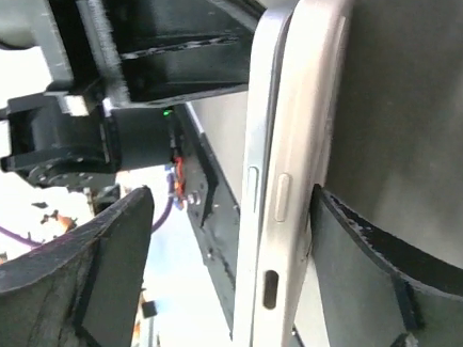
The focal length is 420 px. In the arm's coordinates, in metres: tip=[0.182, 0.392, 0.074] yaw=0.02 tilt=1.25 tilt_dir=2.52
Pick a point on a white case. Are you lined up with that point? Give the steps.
White case: at (312, 114)
Going straight down, the gripper lands at: (368, 174)
Gap right in the picture ≈ 0.030 m, ignoring height (the point only appears left of the landing spot because of the viewpoint)
Gap up in the picture ≈ 0.034 m
Picture right, in the arm's axes = (cos(yaw), sin(yaw)) = (cos(0.02), sin(0.02)) = (1.000, 0.020)
Picture up, in the arm's axes = (-sin(yaw), cos(yaw)) = (-0.020, 1.000)
Move = gap right * picture right + gap up * picture up = 0.030 * (1.000, 0.020) + 0.034 * (-0.020, 1.000) = (0.029, 0.035) m
New position = tip + move = (0.182, 0.392) + (0.029, 0.035) = (0.211, 0.427) m
Distance to move = sqrt(0.029^2 + 0.035^2) = 0.045 m
Lined up (within 0.02 m)? 0.045 >= 0.02, so no
